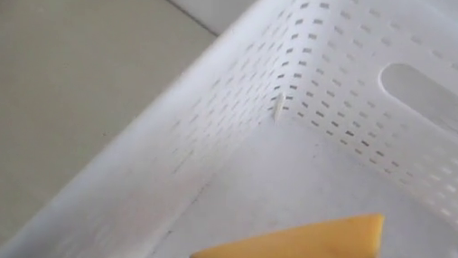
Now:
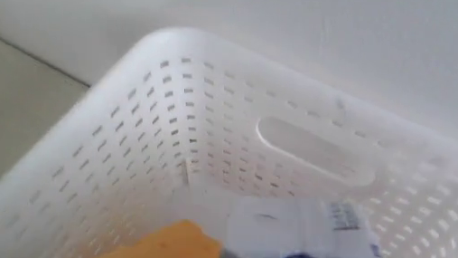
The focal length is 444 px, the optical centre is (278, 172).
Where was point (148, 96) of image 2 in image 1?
[287, 21]
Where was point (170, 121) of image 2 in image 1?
[287, 51]
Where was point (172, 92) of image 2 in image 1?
[302, 21]
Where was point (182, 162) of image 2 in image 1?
[277, 96]
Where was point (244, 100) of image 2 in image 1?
[379, 42]
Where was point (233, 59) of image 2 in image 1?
out of view
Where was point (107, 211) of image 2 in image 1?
[220, 137]
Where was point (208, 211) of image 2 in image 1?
[293, 151]
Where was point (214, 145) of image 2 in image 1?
[318, 84]
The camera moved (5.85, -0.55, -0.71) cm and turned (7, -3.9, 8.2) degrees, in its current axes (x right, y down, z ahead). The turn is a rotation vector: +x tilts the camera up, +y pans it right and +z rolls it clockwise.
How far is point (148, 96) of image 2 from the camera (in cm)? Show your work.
Same point in image 1: (287, 21)
Lens distortion: small
Corrected for the turn = (287, 21) rotated by (-7, 3.9, -8.2) degrees = (299, 77)
Shift in x = 299 − 148 = 151 px
Pixels from centre = 299 − 278 = 21 px
Depth = (focal length × move right − pixels from centre × move ahead) / shift = (444 × 5.85 − 21 × (-0.71)) / 151 = (2597.4 − (-14.91)) / 151 = 2612.31 / 151 = 17.3 cm
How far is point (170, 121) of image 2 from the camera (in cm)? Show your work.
Same point in image 1: (287, 51)
Lens distortion: small
Corrected for the turn = (287, 51) rotated by (-7, 3.9, -8.2) degrees = (303, 105)
Shift in x = 303 − 170 = 133 px
Pixels from centre = 303 − 278 = 25 px
Depth = (focal length × move right − pixels from centre × move ahead) / shift = (444 × 5.85 − 25 × (-0.71)) / 133 = (2597.4 − (-17.75)) / 133 = 2615.15 / 133 = 19.7 cm
